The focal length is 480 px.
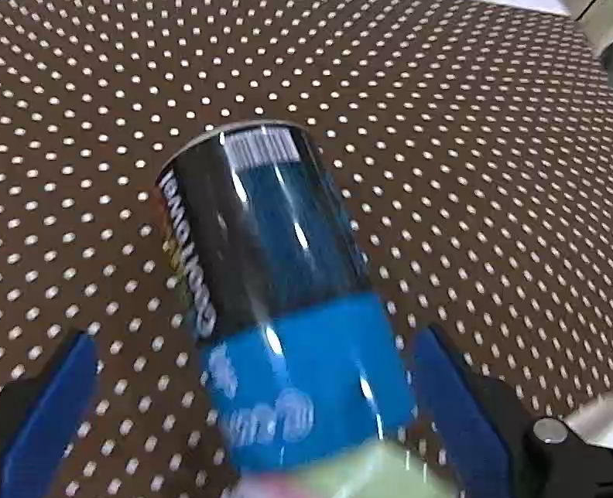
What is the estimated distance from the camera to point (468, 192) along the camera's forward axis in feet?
0.817

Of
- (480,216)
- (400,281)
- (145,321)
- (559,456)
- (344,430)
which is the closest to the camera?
(559,456)

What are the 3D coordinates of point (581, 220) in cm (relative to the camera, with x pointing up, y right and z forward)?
(1.5, 17.8, 27.0)

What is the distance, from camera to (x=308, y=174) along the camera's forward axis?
15.3 cm

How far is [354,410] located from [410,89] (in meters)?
0.198

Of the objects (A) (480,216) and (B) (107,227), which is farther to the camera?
(A) (480,216)

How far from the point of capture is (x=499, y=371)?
0.723ft

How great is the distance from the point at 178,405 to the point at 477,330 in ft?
0.472

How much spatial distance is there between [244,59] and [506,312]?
193 mm

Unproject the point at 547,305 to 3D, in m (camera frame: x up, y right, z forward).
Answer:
(-0.033, 0.135, 0.241)

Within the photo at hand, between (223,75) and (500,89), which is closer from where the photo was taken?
(223,75)

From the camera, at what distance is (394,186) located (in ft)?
0.779

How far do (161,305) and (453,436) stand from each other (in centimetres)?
13.3

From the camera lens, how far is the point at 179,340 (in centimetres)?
18.8

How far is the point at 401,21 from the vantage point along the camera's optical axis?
282mm

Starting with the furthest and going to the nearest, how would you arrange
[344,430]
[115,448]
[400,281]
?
[400,281], [115,448], [344,430]

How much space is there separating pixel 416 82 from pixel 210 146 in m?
0.167

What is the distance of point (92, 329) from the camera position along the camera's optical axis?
0.181 m

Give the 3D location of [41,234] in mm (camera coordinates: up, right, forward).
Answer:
(5, -115, 184)

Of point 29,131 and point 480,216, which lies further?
point 480,216

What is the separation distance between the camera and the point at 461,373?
101 millimetres

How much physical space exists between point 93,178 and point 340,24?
0.567 feet

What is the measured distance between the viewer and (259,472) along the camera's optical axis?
128mm
